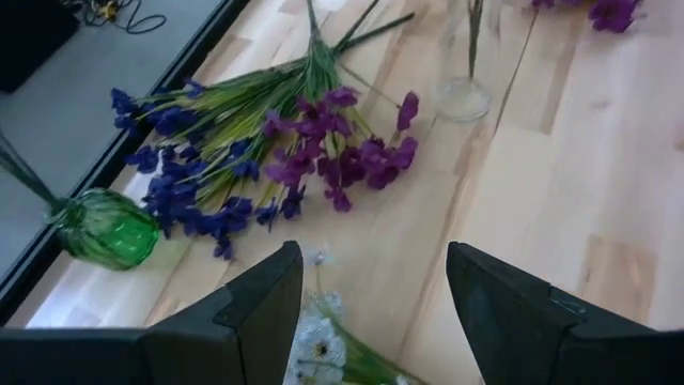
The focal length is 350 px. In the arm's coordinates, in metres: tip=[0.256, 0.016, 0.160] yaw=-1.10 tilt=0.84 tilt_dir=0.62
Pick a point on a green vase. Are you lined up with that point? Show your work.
Green vase: pixel (108, 230)
Spot straight below the gripper: (399, 325)
Error right in the image ~ -0.243 m
Error up in the image ~ 0.079 m
Image right, in the arm's axes = (cos(yaw), sin(yaw)) = (cos(-1.10), sin(-1.10)) = (0.454, -0.891)
Image up, in the arm's axes = (-sin(yaw), cos(yaw)) = (0.891, 0.454)
Move = error right * image right + error up * image up = -0.243 * (0.454, -0.891) + 0.079 * (0.891, 0.454) = (-0.040, 0.252) m
Goal = tip + move = (0.256, 0.016) + (-0.040, 0.252) = (0.216, 0.268) m
Length of the move = sqrt((-0.040)**2 + 0.252**2) = 0.255 m
Lined up (within 0.02 m)? 0.255 >= 0.02, so no
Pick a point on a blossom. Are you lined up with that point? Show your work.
Blossom: pixel (409, 106)
Spot straight below the gripper: (399, 325)
Error right in the image ~ 0.025 m
Error up in the image ~ 0.185 m
Image right, in the arm's axes = (cos(yaw), sin(yaw)) = (cos(-1.10), sin(-1.10)) = (0.454, -0.891)
Image up, in the arm's axes = (-sin(yaw), cos(yaw)) = (0.891, 0.454)
Move = error right * image right + error up * image up = 0.025 * (0.454, -0.891) + 0.185 * (0.891, 0.454) = (0.176, 0.062) m
Goal = tip + move = (0.256, 0.016) + (0.176, 0.062) = (0.432, 0.078) m
Length of the move = sqrt(0.176**2 + 0.062**2) = 0.187 m
Lined up (within 0.02 m)? 0.187 >= 0.02, so no
